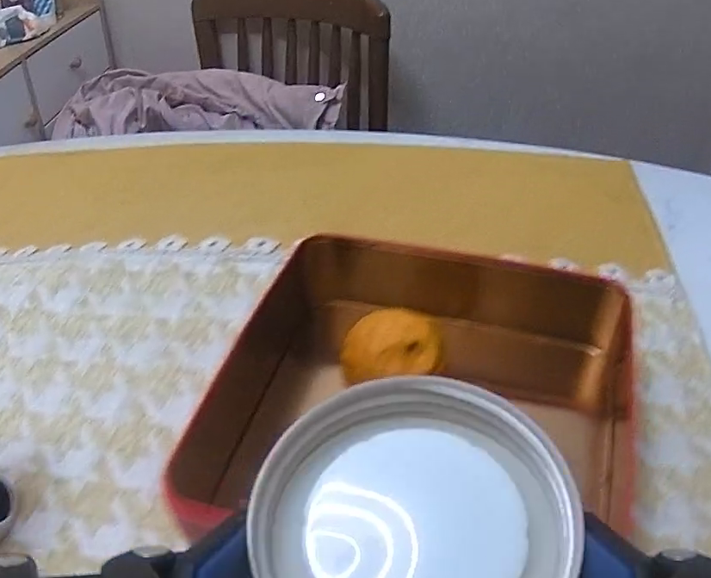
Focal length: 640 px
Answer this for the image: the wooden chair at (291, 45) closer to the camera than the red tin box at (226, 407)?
No.
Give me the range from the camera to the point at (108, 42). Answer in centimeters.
Somewhere near 122.8 cm.
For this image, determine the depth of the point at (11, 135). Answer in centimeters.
Roughly 94.3 cm.
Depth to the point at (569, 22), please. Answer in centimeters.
I'd estimate 111.5 cm.
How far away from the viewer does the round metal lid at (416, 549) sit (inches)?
Around 4.5 in.
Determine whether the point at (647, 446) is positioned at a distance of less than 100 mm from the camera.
No.
